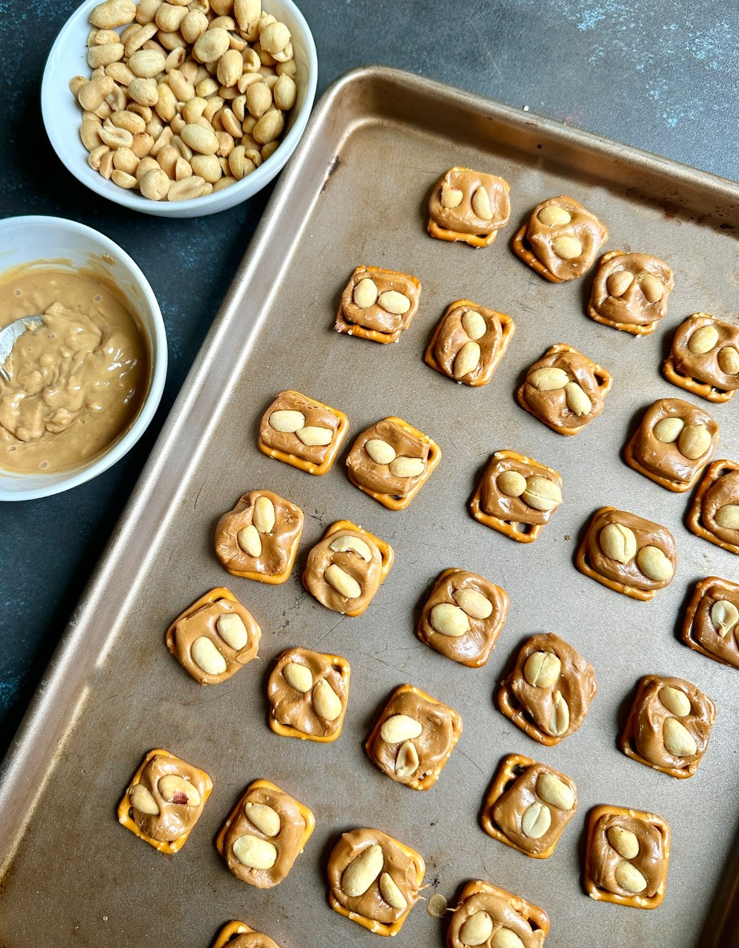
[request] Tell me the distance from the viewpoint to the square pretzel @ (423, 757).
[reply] around 265mm
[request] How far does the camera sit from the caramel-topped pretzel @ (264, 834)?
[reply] around 263mm
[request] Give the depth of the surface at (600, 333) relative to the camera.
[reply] around 284mm
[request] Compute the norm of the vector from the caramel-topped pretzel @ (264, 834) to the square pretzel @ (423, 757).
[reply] around 51mm
